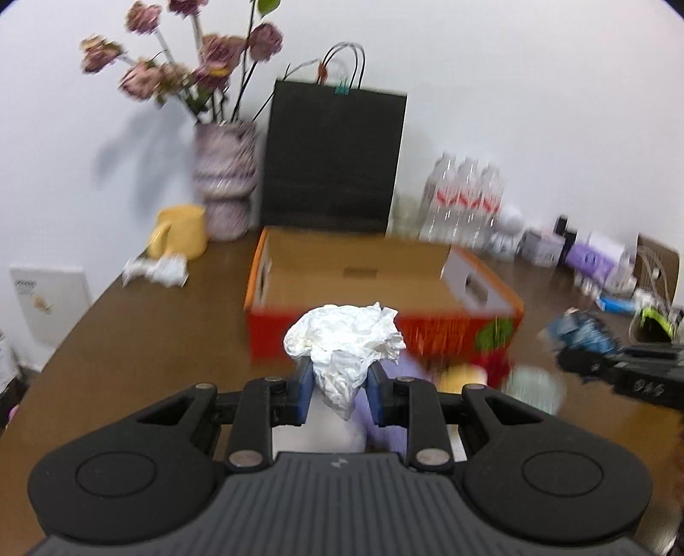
the spot at x=150, y=333 depth: 34.6 cm
the spot at x=479, y=240 distance to camera: 77.1 cm
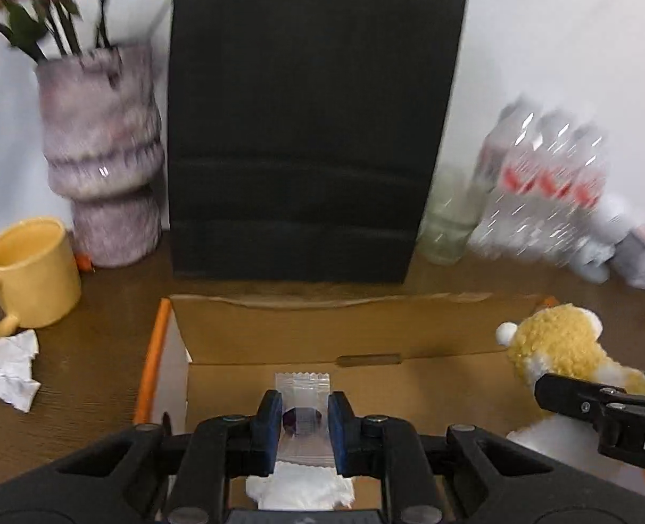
the spot at x=597, y=382 depth: 15.9 cm
the spot at x=63, y=89 distance to camera: 28.2 cm
